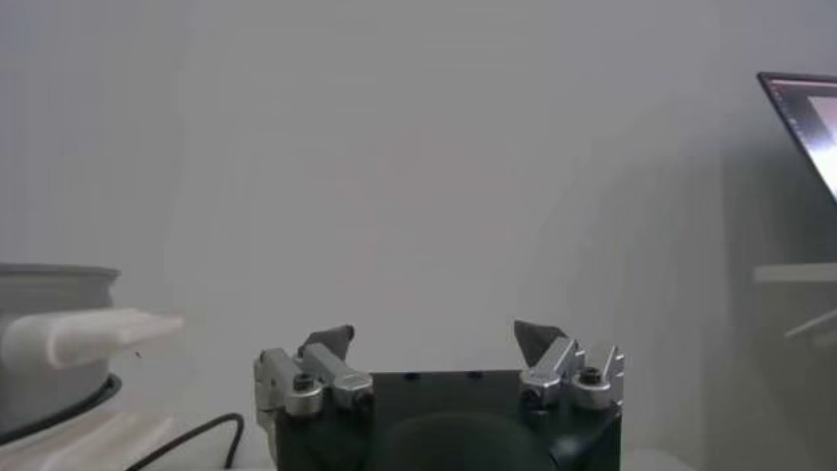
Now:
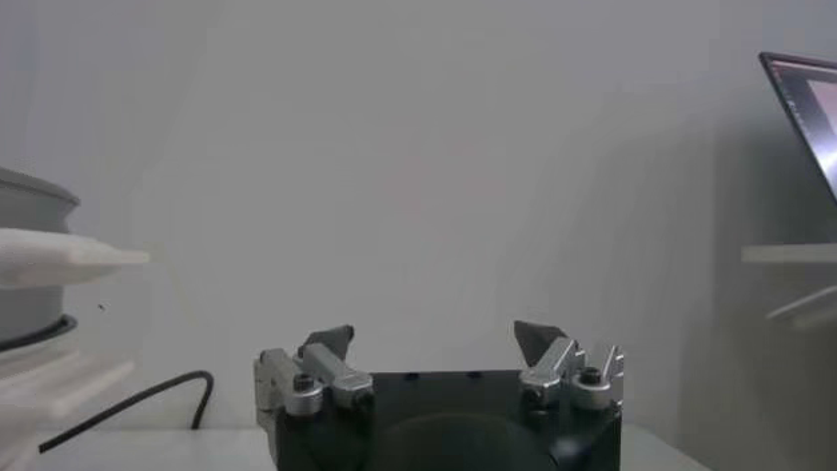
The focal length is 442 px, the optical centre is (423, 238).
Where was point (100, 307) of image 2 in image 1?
[137, 355]
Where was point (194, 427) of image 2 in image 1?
[227, 467]
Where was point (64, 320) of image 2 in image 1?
[110, 381]
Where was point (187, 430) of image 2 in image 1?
[221, 469]
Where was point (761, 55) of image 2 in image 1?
[759, 75]
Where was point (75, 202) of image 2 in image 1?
[116, 274]
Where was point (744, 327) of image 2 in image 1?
[764, 345]
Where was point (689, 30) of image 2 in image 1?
[686, 54]
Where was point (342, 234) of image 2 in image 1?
[359, 274]
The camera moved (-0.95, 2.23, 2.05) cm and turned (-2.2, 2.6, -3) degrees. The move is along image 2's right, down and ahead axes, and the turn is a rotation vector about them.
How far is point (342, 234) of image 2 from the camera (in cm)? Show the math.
In image 1: (359, 274)
Lens distortion: small
With the camera's turn undone = (359, 274) rotated by (2.2, -2.6, 3) degrees = (337, 253)
Parallax in y = 253 − 234 = 19 px
Pixels from centre = 253 − 238 = 15 px
Depth = (focal length × move down − pixels from centre × move ahead) / parallax = (442 × 2.23 − 15 × 2.05) / 19 = (985.66 − 30.75) / 19 = 954.91 / 19 = 50.3 cm
